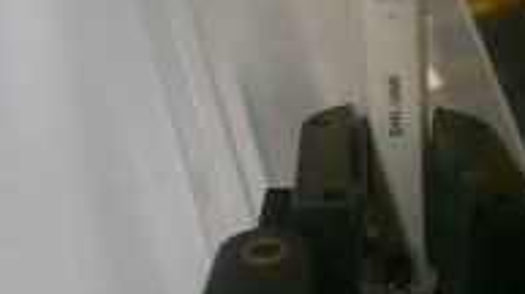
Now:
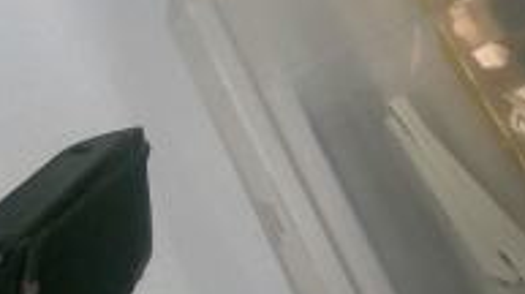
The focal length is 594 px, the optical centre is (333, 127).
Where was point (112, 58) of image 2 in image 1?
[65, 9]
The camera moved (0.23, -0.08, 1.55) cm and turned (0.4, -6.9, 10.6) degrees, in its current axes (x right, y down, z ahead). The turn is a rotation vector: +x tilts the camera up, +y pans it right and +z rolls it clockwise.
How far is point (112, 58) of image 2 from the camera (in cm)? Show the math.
Same point in image 1: (65, 9)
Lens distortion: small
Corrected for the turn = (65, 9) rotated by (-0.4, 6.9, -10.6) degrees = (131, 61)
Parallax in x = 131 - 112 = 19 px
Pixels from centre = 131 - 333 = -202 px
Depth = (focal length * move right - pixels from centre * move ahead) / parallax = (594 * 0.23 - (-202) * 1.55) / 19 = (136.62 - (-313.1)) / 19 = 449.72 / 19 = 23.7 cm
